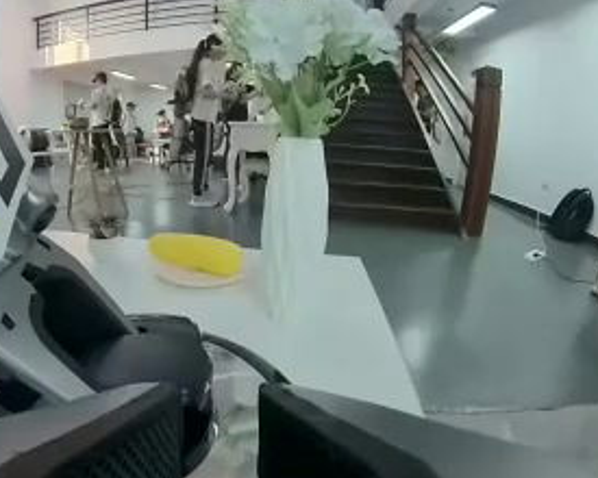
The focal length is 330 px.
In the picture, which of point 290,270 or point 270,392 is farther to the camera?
point 290,270

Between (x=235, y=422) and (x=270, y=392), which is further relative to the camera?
(x=235, y=422)

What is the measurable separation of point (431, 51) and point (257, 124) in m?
2.280

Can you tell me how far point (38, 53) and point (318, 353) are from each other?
25.669ft

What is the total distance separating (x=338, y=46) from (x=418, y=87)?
442.5cm

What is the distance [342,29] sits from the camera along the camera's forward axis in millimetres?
247

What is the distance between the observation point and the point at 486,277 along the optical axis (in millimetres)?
1998

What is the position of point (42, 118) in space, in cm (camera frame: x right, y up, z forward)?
(-510.4, 249.0, 509.5)

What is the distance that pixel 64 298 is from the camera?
155 mm

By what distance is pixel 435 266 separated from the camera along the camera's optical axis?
209.4 cm

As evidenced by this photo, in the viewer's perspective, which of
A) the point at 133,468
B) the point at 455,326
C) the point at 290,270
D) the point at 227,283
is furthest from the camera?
the point at 455,326

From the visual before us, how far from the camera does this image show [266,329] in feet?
1.221

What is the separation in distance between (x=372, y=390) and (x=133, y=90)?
6910 millimetres

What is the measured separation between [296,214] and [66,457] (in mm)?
299

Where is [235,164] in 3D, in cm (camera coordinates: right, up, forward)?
(-53.2, 65.4, 276.9)

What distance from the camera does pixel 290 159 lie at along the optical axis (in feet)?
1.090

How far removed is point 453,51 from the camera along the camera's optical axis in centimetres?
504.3

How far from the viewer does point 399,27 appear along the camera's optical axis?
13.882ft

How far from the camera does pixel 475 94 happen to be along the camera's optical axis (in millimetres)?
2403

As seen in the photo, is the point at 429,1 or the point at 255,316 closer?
the point at 255,316

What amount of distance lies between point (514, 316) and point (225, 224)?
1.952 m

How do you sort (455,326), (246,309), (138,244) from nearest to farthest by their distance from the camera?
(246,309) < (138,244) < (455,326)

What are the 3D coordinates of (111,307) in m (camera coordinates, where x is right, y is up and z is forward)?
(-0.114, -0.045, 0.181)
